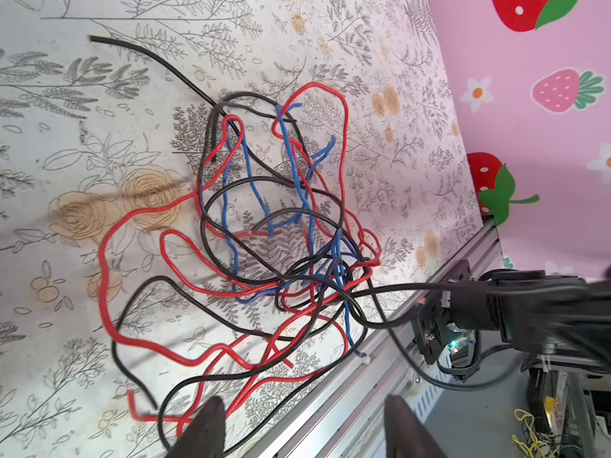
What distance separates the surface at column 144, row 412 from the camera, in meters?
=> Around 0.186 m.
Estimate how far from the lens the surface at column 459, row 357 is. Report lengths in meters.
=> 0.464 m.
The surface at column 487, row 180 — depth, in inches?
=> Somewhere near 26.0 in.
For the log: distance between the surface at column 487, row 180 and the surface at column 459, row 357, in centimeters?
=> I'd say 37.1 cm.
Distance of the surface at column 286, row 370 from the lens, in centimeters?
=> Depth: 25.9 cm.
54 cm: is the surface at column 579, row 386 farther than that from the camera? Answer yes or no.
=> Yes.
